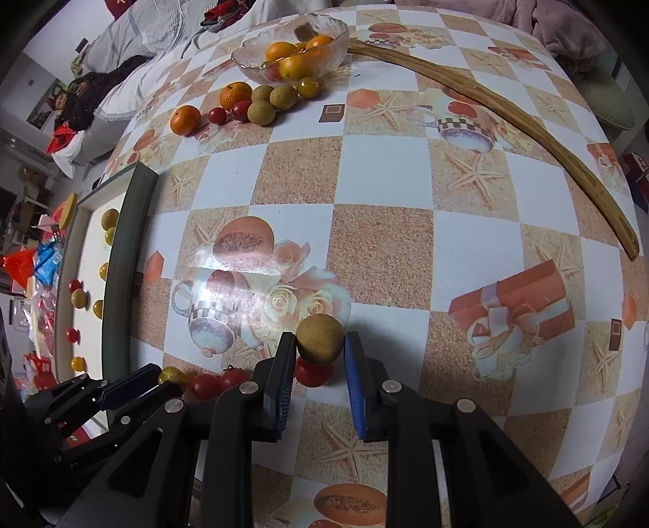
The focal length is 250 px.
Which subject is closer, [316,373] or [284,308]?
[316,373]

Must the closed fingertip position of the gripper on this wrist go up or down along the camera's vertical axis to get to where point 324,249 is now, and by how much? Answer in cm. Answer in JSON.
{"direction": "up", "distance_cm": 5.4}

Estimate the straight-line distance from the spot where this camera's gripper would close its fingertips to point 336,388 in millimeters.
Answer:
33

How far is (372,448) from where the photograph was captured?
12.5 cm

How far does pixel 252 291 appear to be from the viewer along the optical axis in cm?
16.6

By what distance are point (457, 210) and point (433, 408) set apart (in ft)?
0.404

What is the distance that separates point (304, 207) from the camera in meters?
0.169

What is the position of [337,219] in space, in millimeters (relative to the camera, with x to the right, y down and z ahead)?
(12, -38, 161)

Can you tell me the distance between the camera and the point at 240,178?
0.192 meters

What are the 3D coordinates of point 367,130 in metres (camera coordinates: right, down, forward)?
(0.038, -0.116, 0.170)

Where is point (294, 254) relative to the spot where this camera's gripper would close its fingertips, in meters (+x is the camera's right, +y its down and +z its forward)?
(-0.017, -0.052, 0.034)

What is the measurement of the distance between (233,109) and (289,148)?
8.4 centimetres

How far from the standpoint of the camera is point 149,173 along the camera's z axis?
21.9 cm

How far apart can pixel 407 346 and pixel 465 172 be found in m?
0.126

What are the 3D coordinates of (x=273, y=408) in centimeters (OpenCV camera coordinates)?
(-1.5, 4.2, 7.1)

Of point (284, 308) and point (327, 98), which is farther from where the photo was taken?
point (327, 98)

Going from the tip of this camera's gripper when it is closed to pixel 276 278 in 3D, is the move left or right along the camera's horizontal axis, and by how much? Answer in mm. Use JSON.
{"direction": "left", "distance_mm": 29}

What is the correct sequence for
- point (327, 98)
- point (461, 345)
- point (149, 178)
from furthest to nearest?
point (149, 178) > point (327, 98) > point (461, 345)

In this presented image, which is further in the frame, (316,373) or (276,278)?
(276,278)

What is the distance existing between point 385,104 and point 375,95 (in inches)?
0.63

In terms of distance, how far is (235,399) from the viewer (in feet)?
0.234

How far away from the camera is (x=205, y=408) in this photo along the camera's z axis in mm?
71

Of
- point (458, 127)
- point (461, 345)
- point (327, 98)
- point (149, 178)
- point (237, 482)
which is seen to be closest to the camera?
point (237, 482)

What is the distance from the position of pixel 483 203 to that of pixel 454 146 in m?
0.051

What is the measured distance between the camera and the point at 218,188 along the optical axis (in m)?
0.196

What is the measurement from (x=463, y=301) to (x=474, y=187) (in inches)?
3.13

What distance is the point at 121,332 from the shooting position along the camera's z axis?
0.185 metres
